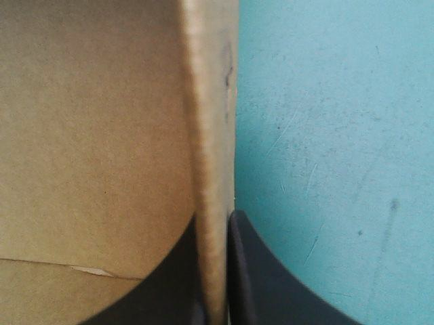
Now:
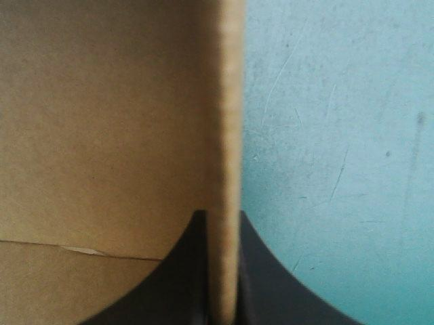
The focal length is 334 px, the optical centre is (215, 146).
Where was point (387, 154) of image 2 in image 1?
[359, 233]
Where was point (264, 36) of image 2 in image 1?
[260, 119]
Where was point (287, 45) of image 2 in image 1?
[278, 127]
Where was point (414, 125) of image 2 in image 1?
[388, 210]
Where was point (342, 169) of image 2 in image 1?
[316, 240]
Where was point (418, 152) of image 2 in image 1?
[390, 235]
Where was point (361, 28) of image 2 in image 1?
[344, 119]
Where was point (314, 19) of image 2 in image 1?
[303, 108]
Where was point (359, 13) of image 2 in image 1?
[343, 106]
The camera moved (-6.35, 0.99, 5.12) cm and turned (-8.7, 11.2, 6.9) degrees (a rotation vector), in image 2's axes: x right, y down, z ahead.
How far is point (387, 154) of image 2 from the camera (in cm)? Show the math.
In image 1: (359, 233)
Lens distortion: small
Without the rotation = (359, 233) rotated by (8.7, -11.2, -6.9) degrees = (290, 164)
Shift in x = 290 − 387 = -97 px
Pixels from centre = 290 − 215 = 75 px
Depth = (focal length × move right − pixels from centre × move ahead) / shift = (334 × (-6.35) − 75 × 5.12) / (-97) = (-2120.9 − 384) / (-97) = -2504.9 / (-97) = 25.8 cm
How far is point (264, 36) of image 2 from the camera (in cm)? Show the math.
In image 1: (260, 119)
Lens distortion: small
Without the rotation = (260, 119) rotated by (8.7, -11.2, -6.9) degrees = (188, 66)
Shift in x = 188 − 264 = -76 px
Pixels from centre = 188 − 215 = -27 px
Depth = (focal length × move right − pixels from centre × move ahead) / shift = (334 × (-6.35) − (-27) × 5.12) / (-76) = (-2120.9 − (-138.24)) / (-76) = -1982.66 / (-76) = 26.1 cm
